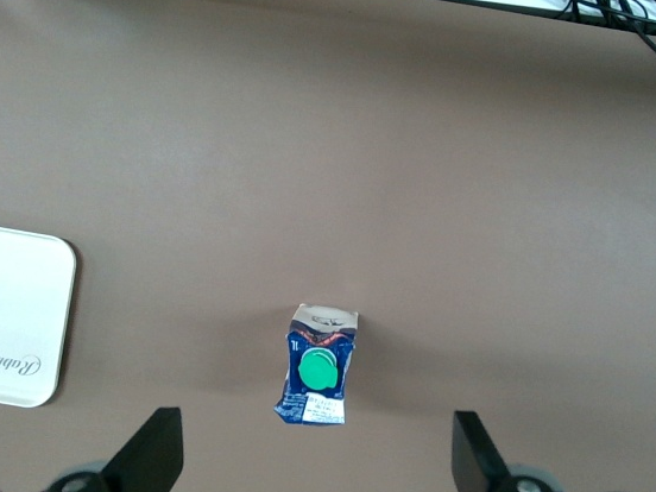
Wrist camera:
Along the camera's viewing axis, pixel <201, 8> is 59 cm out.
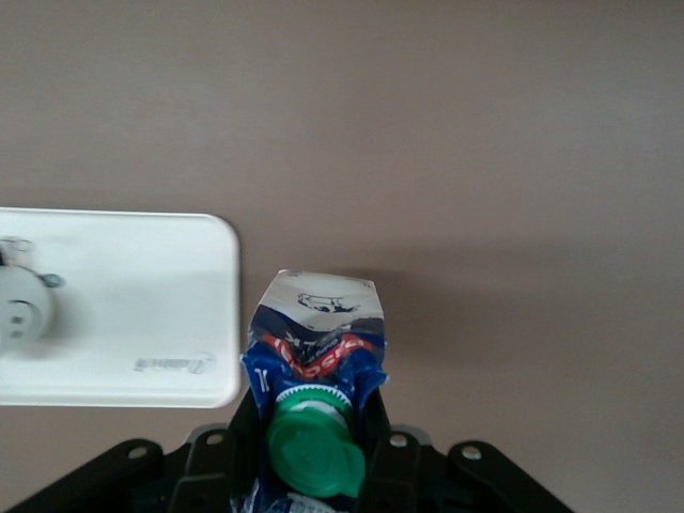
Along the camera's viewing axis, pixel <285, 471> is 13 cm out.
